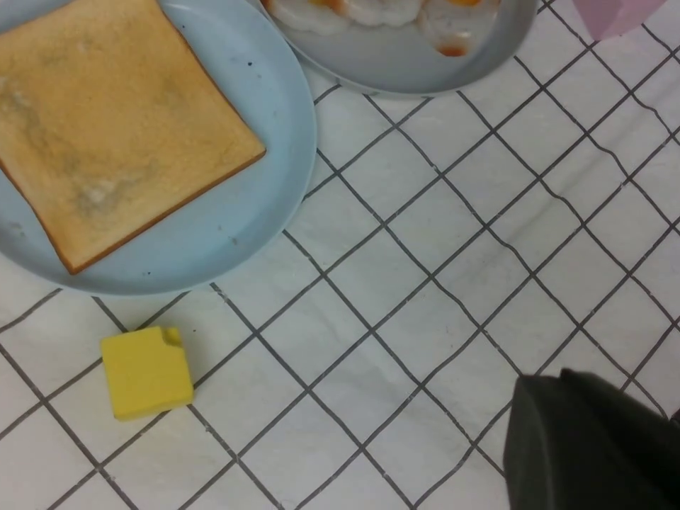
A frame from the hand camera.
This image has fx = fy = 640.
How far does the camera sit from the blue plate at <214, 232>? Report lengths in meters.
about 0.340 m
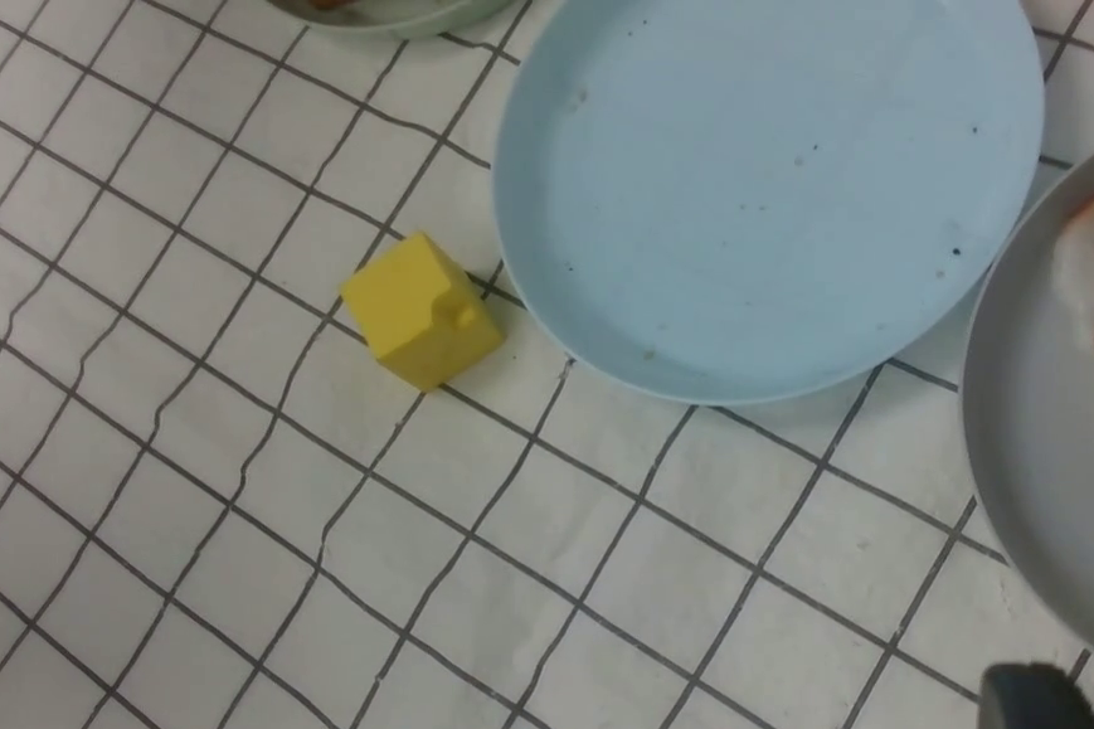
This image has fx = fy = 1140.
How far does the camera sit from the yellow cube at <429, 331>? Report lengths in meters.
about 0.384 m
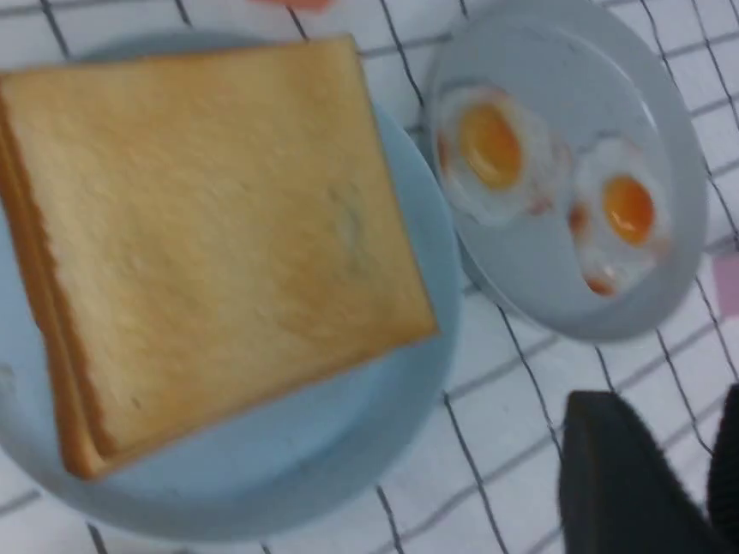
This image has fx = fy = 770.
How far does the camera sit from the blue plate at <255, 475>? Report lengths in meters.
about 0.273 m
